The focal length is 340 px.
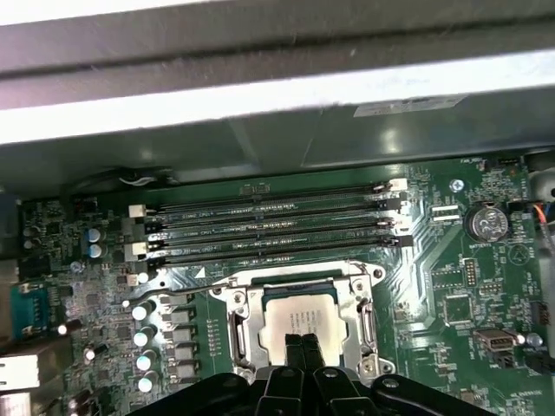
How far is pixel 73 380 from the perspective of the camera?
0.20 m

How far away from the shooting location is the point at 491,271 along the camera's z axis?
200 mm

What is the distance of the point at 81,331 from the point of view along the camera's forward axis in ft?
0.66

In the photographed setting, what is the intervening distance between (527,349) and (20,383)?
279 mm

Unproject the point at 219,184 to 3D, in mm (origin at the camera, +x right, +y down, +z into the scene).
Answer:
(-34, -16, 202)

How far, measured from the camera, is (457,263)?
200mm

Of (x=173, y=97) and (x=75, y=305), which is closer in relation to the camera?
(x=173, y=97)

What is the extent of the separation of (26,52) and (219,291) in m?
0.16

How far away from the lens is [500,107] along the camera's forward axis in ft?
0.36

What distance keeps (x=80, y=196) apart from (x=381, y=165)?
178 mm

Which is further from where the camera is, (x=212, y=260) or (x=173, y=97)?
(x=212, y=260)

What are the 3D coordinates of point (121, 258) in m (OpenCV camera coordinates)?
(-0.092, 0.028, 0.202)

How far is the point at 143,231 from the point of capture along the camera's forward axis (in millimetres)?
184

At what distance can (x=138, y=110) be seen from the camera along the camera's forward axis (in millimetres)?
54

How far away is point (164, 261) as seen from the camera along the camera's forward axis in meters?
0.20

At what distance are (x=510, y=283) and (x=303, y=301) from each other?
0.12 metres

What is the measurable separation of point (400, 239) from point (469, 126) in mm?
69

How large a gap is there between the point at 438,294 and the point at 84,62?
205 mm

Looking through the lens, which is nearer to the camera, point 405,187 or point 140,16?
point 140,16

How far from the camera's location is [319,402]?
99mm

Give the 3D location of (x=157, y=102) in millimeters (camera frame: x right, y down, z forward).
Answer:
(-19, -17, 54)
